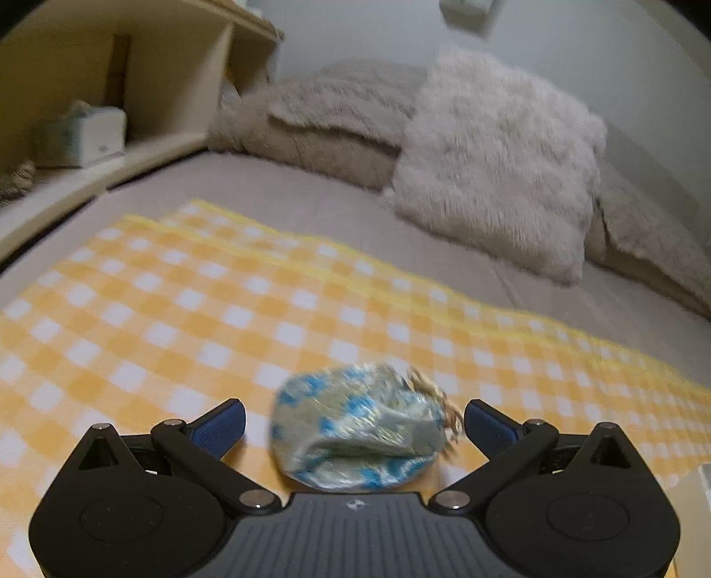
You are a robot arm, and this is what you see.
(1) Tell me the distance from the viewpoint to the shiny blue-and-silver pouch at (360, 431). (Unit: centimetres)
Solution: Roughly 13.4 centimetres.
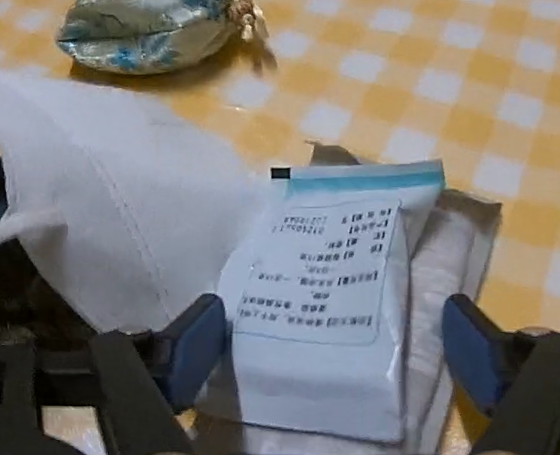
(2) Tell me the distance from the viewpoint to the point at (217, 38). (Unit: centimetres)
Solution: Roughly 24.9 centimetres.
